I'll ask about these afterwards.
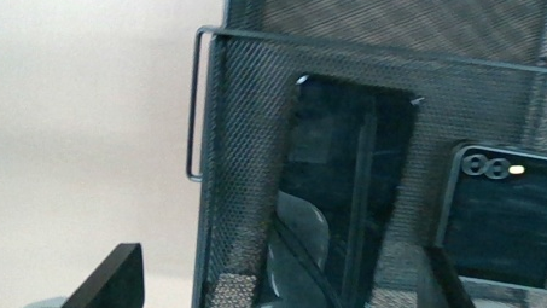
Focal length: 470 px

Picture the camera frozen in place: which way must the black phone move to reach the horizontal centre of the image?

left

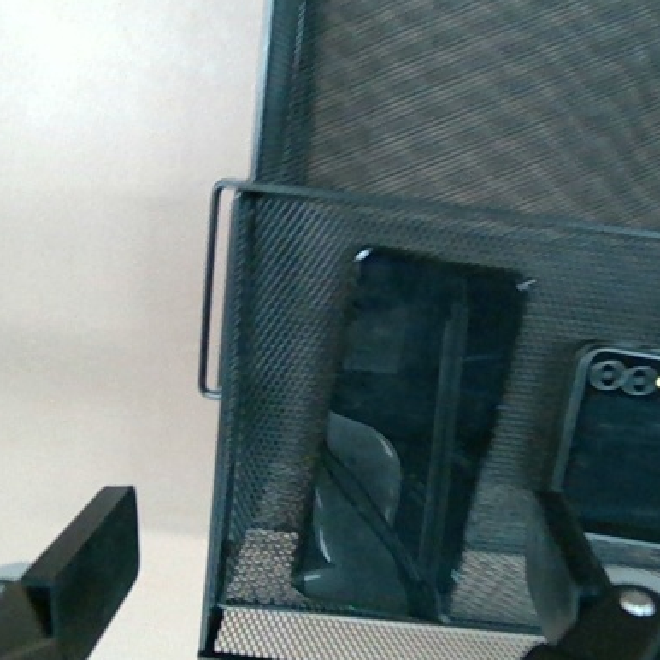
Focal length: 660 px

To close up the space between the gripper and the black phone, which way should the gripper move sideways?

right

